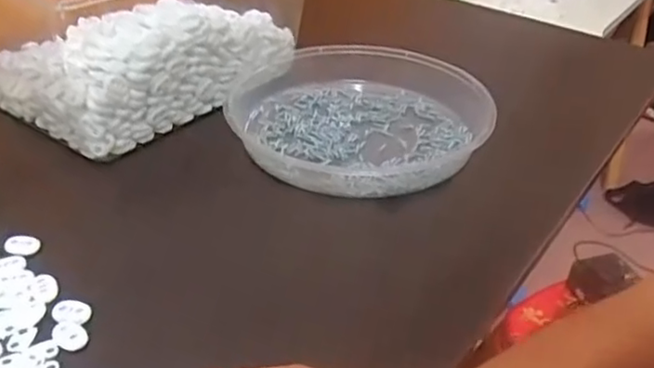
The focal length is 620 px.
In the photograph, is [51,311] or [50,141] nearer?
[51,311]

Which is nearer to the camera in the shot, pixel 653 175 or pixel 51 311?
pixel 51 311

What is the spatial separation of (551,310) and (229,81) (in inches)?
21.28

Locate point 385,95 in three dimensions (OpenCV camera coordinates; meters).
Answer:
(0.060, -0.091, 0.632)

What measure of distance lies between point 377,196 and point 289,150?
0.326ft

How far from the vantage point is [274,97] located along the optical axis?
0.63 meters

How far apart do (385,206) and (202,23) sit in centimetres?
22.4

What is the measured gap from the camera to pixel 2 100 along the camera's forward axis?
57.5 cm

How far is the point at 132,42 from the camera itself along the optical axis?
52.0 centimetres

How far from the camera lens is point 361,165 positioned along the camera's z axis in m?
0.52

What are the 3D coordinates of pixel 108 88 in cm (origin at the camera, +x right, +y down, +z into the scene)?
(-17.0, -7.4, 48.1)

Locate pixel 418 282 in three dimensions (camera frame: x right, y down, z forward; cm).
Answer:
(7.0, 7.5, 47.5)

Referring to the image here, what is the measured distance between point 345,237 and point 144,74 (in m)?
0.21

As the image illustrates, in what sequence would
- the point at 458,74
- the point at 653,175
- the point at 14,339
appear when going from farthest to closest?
the point at 653,175 > the point at 458,74 > the point at 14,339

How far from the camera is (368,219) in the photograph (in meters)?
0.48

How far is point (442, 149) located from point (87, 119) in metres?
0.30

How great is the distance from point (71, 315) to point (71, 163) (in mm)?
190

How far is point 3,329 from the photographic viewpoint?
0.36 m

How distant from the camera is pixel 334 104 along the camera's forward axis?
0.61 m

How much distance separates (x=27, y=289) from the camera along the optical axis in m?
0.39

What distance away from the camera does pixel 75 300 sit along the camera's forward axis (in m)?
0.38

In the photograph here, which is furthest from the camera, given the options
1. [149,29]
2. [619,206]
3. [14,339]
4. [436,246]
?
[619,206]

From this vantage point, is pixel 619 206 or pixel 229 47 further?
pixel 619 206
